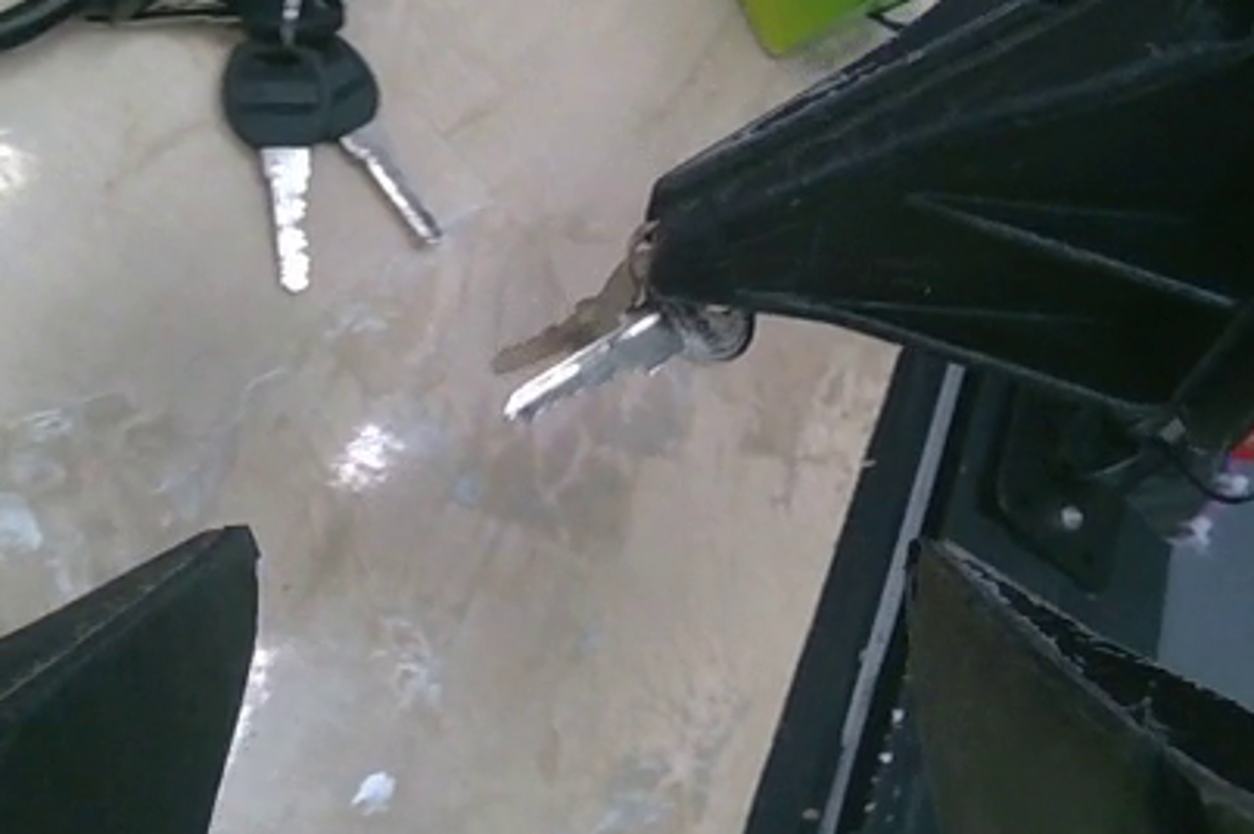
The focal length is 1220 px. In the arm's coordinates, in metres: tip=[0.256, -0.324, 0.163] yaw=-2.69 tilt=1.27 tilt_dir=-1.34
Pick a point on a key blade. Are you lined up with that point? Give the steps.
Key blade: at (639, 343)
Spot straight below the gripper: (197, 672)
Gap right in the picture ≈ 0.018 m
Gap up in the picture ≈ 0.036 m
Picture right, in the arm's axes = (cos(yaw), sin(yaw)) = (cos(-2.69), sin(-2.69)) = (-0.900, -0.436)
Picture up, in the arm's axes = (-sin(yaw), cos(yaw)) = (0.436, -0.900)
Move = gap right * picture right + gap up * picture up = 0.018 * (-0.900, -0.436) + 0.036 * (0.436, -0.900) = (-0.001, -0.040) m
Goal = tip + move = (0.256, -0.324) + (-0.001, -0.040) = (0.255, -0.364) m
Length of the move = sqrt((-0.001)^2 + (-0.040)^2) = 0.040 m
Lined up (within 0.02 m)? 0.040 >= 0.02, so no
